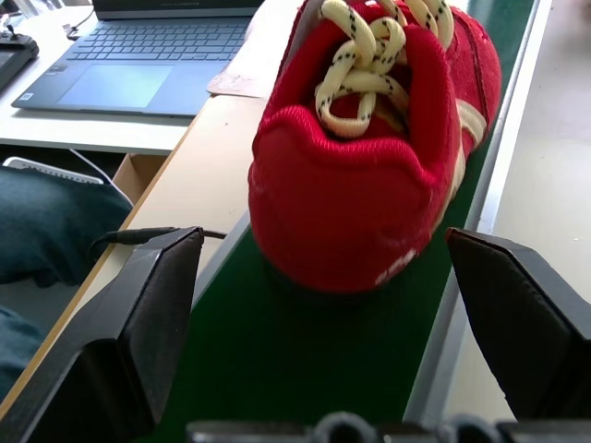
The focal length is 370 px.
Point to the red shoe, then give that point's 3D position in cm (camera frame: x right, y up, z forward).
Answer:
(369, 157), at (1.8, 1.6, 8.7)

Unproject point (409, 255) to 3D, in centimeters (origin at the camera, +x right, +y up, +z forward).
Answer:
(3.4, -1.0, 10.8)

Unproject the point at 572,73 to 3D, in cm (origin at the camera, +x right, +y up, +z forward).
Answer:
(19.5, 10.6, 25.3)

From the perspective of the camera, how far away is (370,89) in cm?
9.9

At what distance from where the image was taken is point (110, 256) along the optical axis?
0.23m

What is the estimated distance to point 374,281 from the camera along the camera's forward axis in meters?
0.11

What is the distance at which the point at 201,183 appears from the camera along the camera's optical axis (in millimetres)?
238

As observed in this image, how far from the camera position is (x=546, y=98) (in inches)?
9.49

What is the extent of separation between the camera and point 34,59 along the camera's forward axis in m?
0.60

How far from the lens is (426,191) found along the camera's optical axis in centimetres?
9.3

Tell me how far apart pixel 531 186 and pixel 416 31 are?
143 mm

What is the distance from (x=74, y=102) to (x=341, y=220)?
53.1cm

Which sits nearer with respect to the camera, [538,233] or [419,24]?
[419,24]

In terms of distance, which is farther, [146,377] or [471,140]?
[471,140]

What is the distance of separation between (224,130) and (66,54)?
0.49m

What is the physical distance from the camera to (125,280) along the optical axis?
2.76 inches

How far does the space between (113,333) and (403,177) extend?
7.0 centimetres

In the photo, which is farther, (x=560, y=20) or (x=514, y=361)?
(x=560, y=20)
